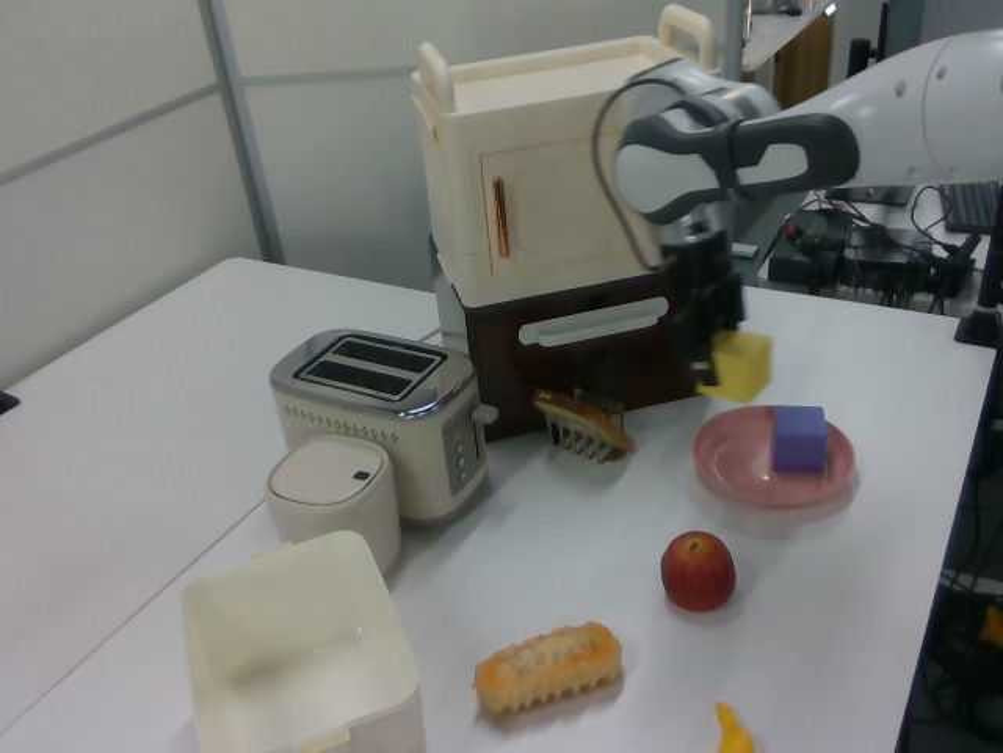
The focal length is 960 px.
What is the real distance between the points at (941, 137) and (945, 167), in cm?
2.7
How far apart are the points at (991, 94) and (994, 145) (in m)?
0.034
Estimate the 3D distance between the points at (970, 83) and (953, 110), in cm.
2.0
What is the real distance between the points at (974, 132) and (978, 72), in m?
0.040
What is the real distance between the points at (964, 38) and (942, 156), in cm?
8.5
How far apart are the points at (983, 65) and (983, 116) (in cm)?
3.6
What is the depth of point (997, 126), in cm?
65.4
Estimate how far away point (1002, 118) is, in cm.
65.0
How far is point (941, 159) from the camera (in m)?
0.701
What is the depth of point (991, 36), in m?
0.672
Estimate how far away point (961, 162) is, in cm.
69.2
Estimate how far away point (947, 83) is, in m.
0.678
